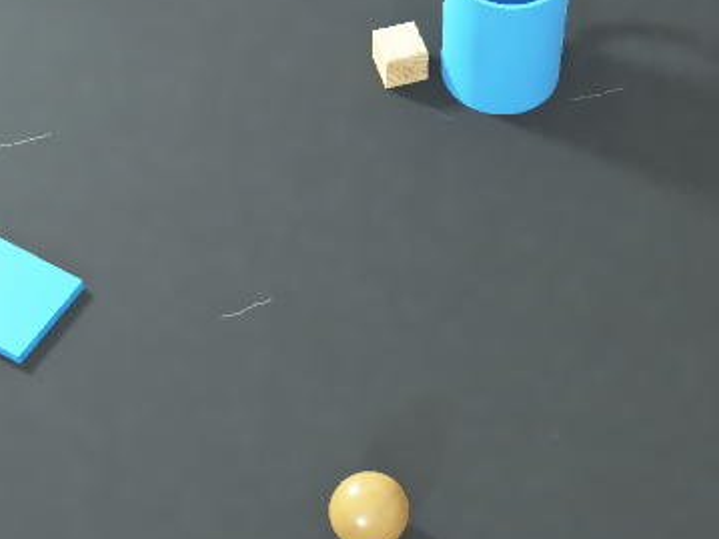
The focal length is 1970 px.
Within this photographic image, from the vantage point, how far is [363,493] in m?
1.044

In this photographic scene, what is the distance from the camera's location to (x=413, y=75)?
1.253 meters

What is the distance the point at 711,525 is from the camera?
1.078m

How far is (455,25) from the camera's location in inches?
47.32

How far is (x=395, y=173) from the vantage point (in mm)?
1219

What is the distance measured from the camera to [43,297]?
1.159m

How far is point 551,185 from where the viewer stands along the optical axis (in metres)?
1.214
